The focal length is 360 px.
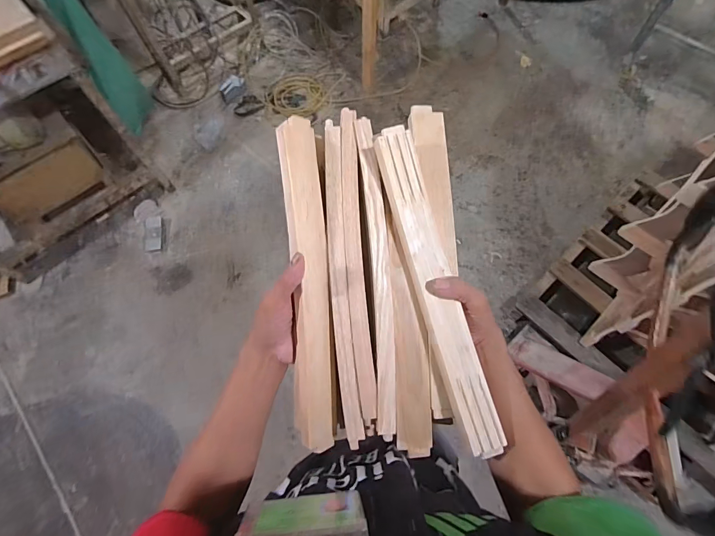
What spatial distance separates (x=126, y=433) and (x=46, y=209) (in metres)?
1.071

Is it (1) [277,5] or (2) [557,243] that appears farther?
(1) [277,5]

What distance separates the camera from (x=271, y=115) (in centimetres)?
212.3

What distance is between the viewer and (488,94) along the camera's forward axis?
6.944 feet

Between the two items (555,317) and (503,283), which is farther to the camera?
(503,283)

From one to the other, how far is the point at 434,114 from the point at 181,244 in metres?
1.600

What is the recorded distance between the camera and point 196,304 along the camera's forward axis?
1.621 metres

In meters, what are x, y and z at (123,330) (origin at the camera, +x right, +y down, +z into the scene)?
(-1.034, 0.278, 1.595)

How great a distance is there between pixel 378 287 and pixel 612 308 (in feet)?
4.291

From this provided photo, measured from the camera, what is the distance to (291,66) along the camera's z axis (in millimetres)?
2210

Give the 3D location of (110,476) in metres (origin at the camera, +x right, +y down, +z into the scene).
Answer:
(-0.929, 0.784, 1.359)

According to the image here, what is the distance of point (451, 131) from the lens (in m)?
2.001

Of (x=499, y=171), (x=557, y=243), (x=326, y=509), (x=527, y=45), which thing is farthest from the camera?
(x=527, y=45)

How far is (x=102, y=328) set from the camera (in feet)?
5.261

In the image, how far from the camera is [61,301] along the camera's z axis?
5.480 feet

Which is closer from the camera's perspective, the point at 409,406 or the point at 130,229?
the point at 409,406

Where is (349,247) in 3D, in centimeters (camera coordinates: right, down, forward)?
(-1.0, -2.6, 45.6)

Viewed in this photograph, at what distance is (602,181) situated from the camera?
195.2 cm

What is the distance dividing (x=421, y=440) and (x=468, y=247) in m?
1.317

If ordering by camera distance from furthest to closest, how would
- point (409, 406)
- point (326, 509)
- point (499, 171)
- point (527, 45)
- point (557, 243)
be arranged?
point (527, 45) → point (499, 171) → point (557, 243) → point (409, 406) → point (326, 509)

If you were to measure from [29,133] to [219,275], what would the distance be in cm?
86.8

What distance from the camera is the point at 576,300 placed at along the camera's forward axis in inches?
59.03

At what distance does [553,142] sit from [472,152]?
16.85 inches
